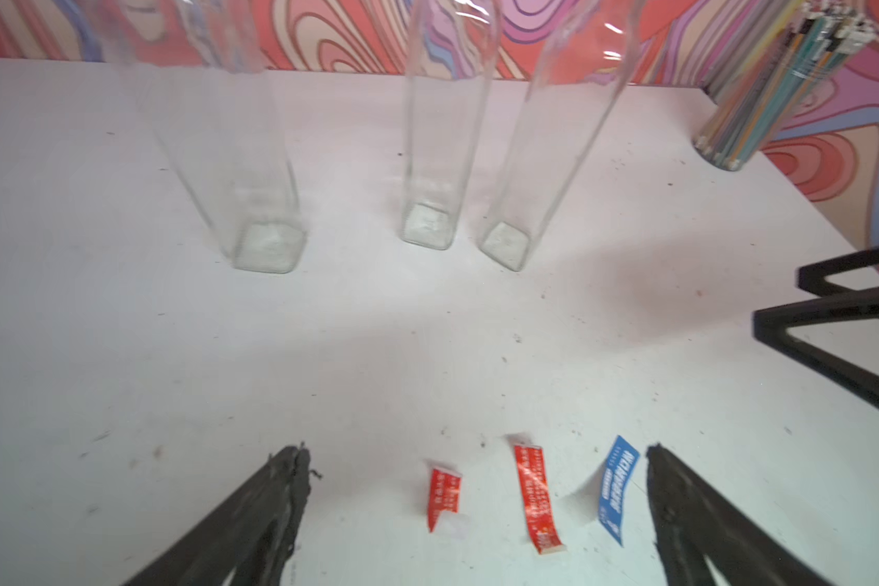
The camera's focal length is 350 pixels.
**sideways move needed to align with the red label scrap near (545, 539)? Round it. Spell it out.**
Right: five centimetres.

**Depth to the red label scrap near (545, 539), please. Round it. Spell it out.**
Twenty-three centimetres.

